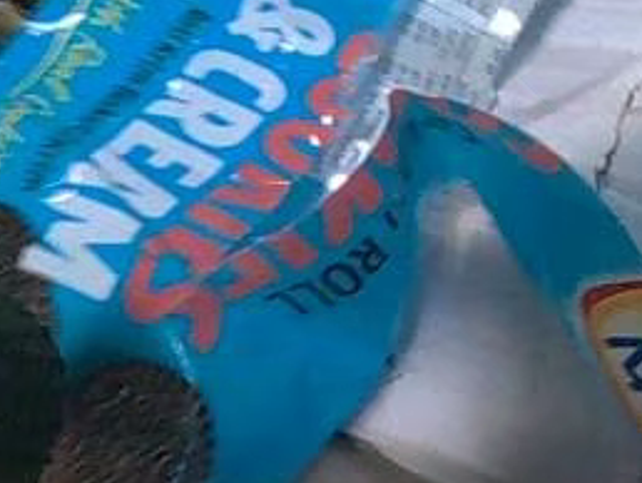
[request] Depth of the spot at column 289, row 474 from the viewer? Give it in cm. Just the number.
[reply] 14.1
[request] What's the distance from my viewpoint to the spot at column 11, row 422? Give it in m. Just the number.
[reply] 0.085
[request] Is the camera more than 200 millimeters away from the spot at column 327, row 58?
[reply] No.
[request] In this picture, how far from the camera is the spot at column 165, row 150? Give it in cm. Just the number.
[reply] 14.2
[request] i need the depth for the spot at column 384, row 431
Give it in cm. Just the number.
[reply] 15.0
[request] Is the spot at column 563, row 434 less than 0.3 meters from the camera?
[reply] Yes.
